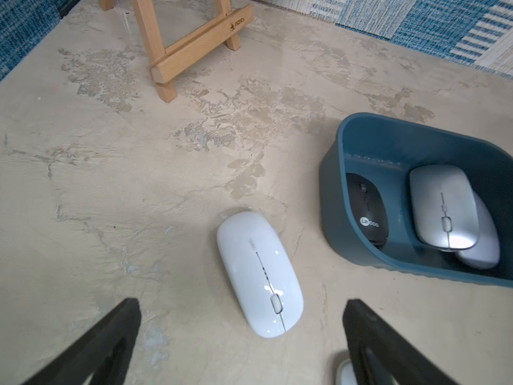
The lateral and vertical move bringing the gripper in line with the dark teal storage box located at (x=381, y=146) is 180 millimetres to the right and 5 millimetres up.
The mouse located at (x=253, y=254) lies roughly 101 millimetres from the fingertips.
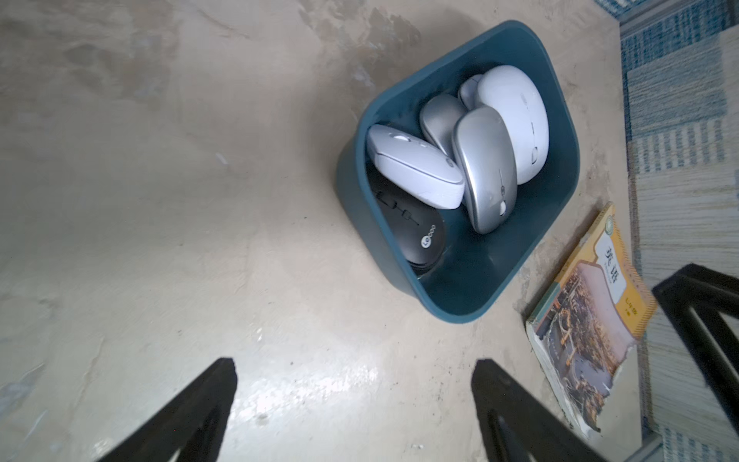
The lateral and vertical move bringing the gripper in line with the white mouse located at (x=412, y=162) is 40 millimetres to the right and 40 millimetres up.
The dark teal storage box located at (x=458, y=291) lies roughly 149 millimetres from the fingertips.
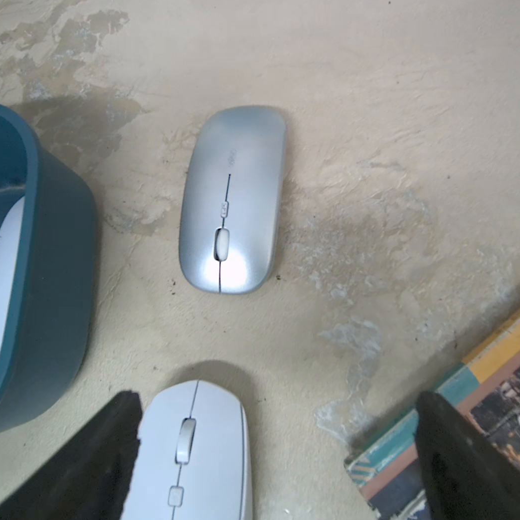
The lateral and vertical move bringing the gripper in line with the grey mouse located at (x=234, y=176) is 26 millimetres to the left and 24 millimetres up.
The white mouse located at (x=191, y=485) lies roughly 88 millimetres from the fingertips.
